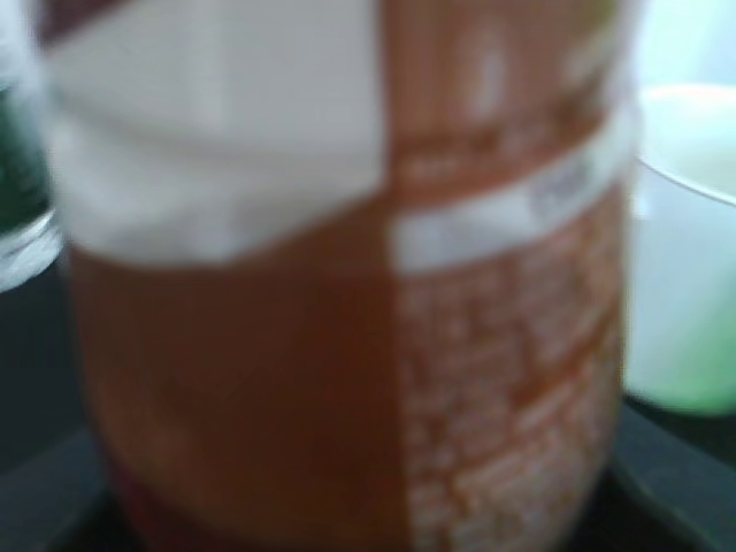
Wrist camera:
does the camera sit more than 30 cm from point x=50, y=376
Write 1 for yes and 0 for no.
0
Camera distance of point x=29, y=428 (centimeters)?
About 17.9 cm
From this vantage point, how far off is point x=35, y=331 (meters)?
About 0.204 m
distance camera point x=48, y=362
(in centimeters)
About 19.5 cm
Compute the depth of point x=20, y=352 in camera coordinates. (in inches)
About 7.8 in
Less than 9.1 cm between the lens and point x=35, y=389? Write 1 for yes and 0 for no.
0
